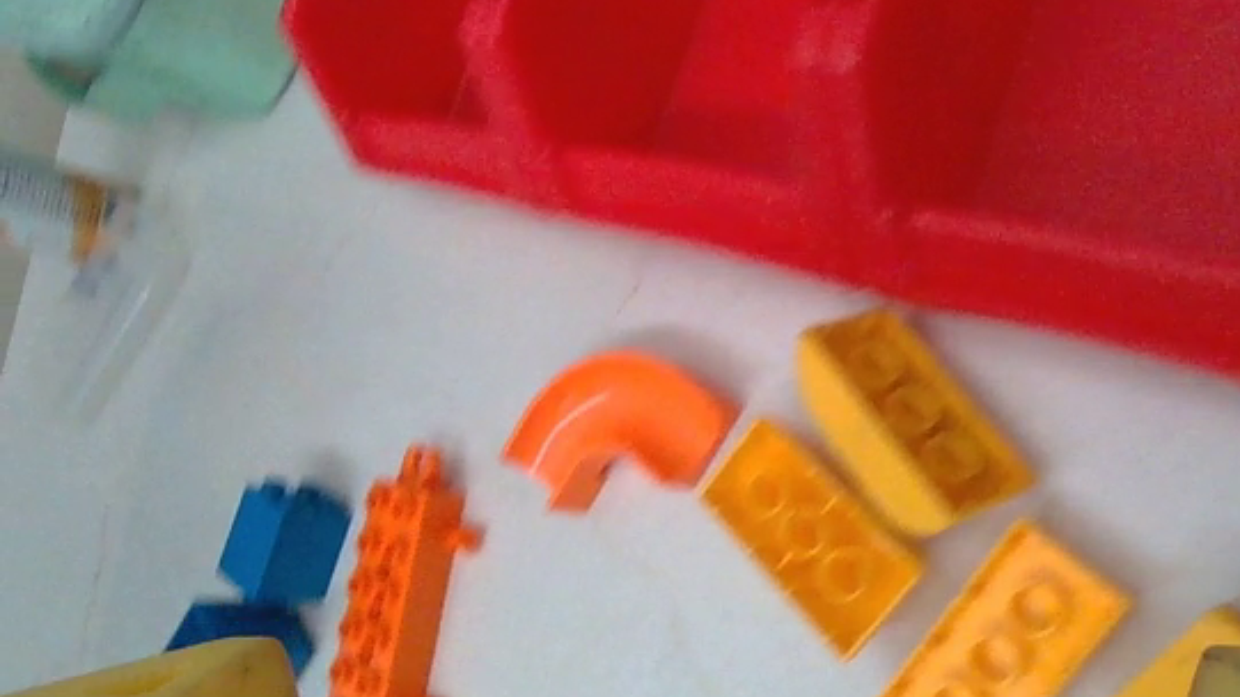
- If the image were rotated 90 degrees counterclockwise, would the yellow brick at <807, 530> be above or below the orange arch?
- Above.
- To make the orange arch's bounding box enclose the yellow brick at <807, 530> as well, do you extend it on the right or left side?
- Right.
